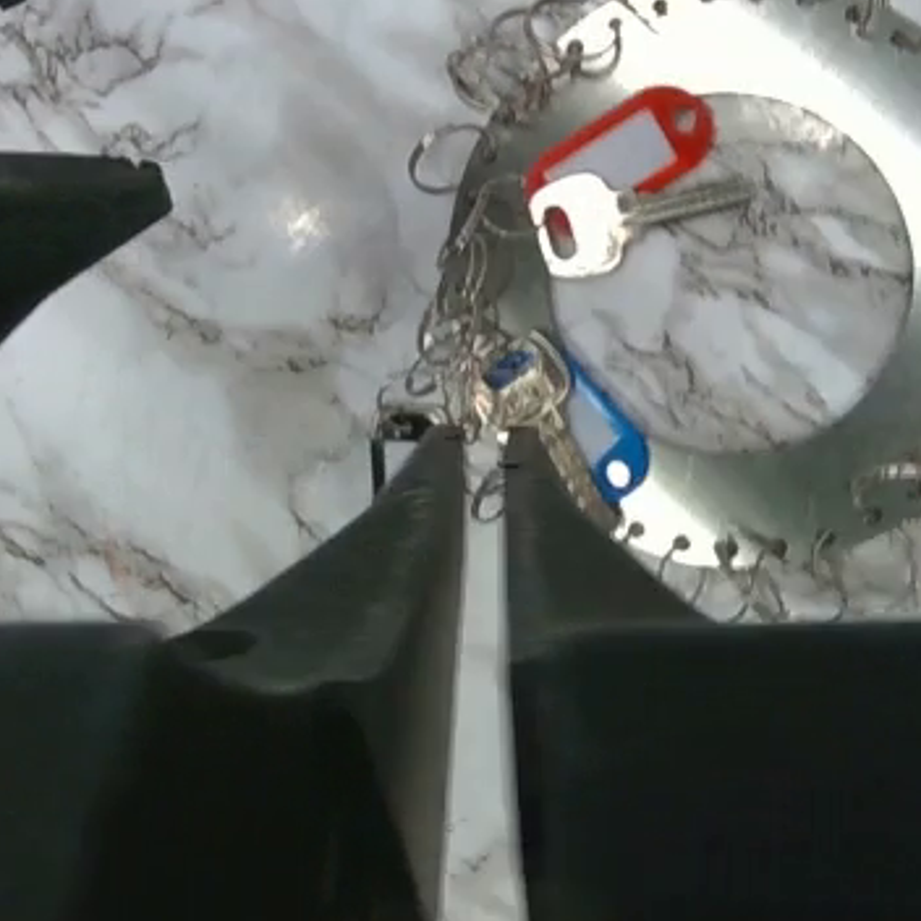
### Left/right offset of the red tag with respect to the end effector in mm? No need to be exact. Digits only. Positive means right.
38

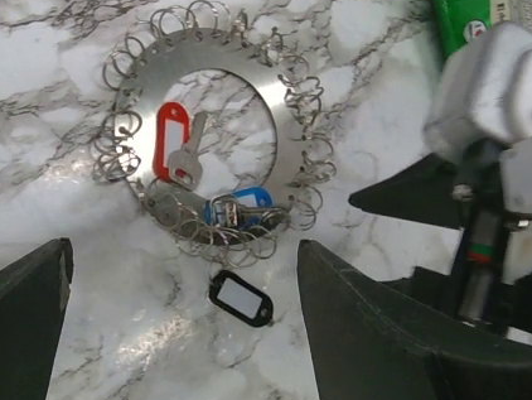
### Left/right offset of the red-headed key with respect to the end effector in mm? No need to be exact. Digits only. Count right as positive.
-14

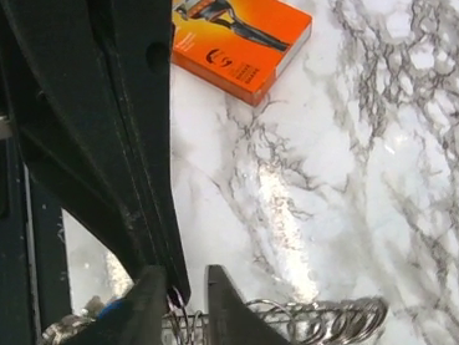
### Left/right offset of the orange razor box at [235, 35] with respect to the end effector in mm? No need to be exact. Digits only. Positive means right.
38

